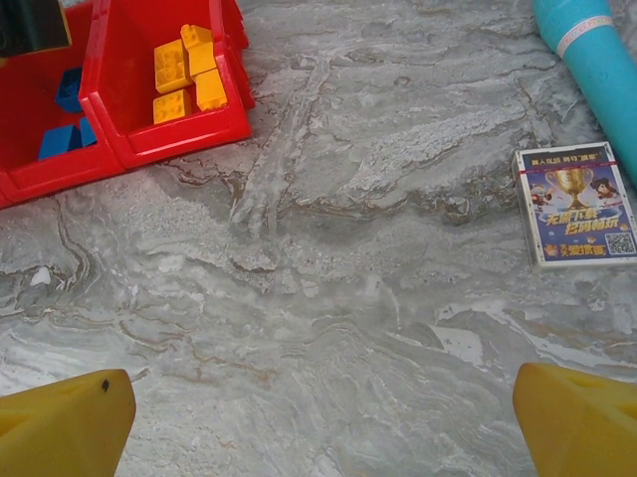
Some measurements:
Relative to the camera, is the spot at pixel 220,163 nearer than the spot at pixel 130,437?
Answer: Nope.
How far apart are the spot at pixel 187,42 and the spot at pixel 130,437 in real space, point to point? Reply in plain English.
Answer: Between the spot at pixel 187,42 and the spot at pixel 130,437, the distance is 36.2cm.
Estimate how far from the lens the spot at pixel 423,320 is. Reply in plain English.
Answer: The spot at pixel 423,320 has a depth from the camera of 26.3cm.
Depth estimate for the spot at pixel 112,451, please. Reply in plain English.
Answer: In this image, the depth of the spot at pixel 112,451 is roughly 8.6cm.
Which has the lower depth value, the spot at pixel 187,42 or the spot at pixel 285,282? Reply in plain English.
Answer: Between the spot at pixel 187,42 and the spot at pixel 285,282, the one that comes first in depth is the spot at pixel 285,282.
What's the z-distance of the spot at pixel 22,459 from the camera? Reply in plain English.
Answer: The spot at pixel 22,459 sits 6.2cm from the camera.
